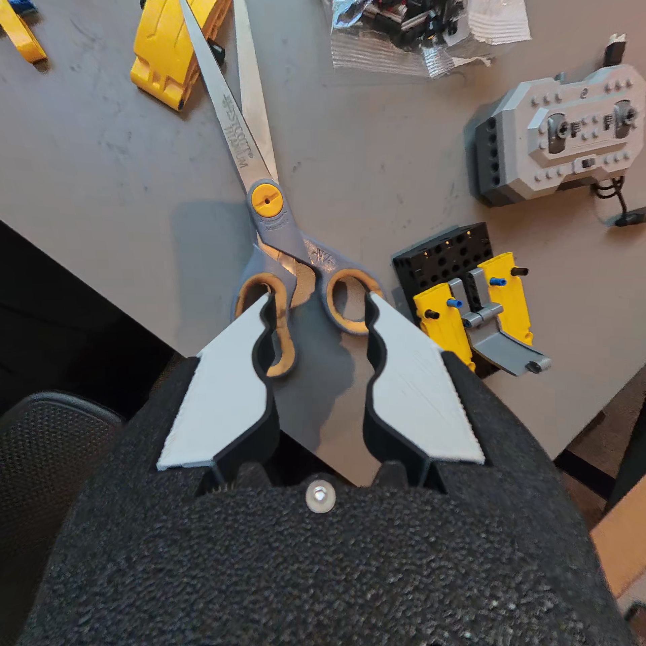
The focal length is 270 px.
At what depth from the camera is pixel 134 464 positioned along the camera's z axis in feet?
0.20

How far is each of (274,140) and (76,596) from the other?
0.19 metres

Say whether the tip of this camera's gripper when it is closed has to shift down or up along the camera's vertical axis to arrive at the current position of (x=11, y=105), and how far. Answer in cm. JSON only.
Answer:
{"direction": "up", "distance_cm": 9.4}

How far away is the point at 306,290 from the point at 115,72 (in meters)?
0.15

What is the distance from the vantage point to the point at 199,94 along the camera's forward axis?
0.15 metres

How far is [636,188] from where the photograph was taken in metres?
0.22

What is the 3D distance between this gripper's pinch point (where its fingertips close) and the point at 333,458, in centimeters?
13.4

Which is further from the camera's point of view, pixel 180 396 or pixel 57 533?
pixel 57 533

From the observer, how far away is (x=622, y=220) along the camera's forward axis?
0.690 feet

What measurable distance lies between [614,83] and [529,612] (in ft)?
0.87

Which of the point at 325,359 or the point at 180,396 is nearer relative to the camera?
the point at 180,396

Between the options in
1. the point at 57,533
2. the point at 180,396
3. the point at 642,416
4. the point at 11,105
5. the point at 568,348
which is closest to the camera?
the point at 180,396

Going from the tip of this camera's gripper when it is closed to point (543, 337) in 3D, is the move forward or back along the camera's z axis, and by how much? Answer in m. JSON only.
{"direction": "forward", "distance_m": 0.079}

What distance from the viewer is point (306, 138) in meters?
0.16

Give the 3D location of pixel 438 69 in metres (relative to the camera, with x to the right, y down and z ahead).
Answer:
(0.070, -0.154, 0.165)

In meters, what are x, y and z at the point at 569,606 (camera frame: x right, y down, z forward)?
(0.037, 0.042, 0.040)

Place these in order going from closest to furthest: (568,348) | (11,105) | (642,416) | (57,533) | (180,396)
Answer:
1. (180,396)
2. (11,105)
3. (57,533)
4. (568,348)
5. (642,416)

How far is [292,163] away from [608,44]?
24.1cm

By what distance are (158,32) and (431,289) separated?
19.2 cm

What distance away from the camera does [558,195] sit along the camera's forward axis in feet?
0.68

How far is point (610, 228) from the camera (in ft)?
0.73

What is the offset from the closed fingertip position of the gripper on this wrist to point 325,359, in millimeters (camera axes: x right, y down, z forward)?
(2, 40, 42)

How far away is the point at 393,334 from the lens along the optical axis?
0.339ft

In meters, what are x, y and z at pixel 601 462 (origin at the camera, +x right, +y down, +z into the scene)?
(1.233, 0.617, 1.200)

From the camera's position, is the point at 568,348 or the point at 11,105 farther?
the point at 568,348

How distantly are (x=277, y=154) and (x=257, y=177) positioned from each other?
0.02 m

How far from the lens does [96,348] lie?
24.2 cm
